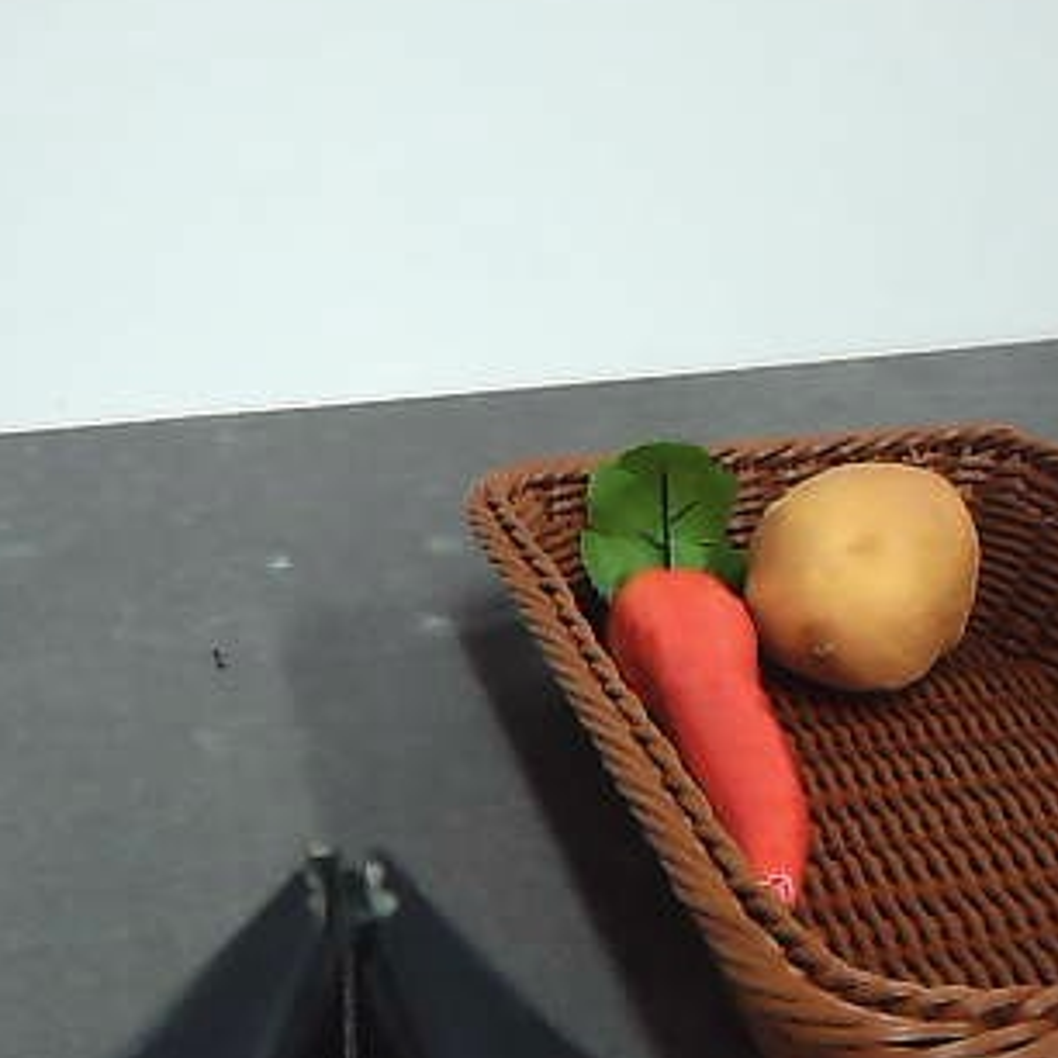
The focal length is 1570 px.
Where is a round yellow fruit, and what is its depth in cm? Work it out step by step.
Position in the image: (862, 551)
Edges: (748, 577), (976, 577)
Apparent size = 976 - 748 = 228 px
True size: about 6.3 cm
Depth = focal length * true size / apparent size = 1570 * 6.3 / 228 = 43.4 cm
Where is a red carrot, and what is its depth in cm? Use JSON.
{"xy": [679, 634], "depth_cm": 43.2}
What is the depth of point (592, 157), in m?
0.768
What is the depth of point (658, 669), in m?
0.423
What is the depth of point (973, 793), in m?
0.413
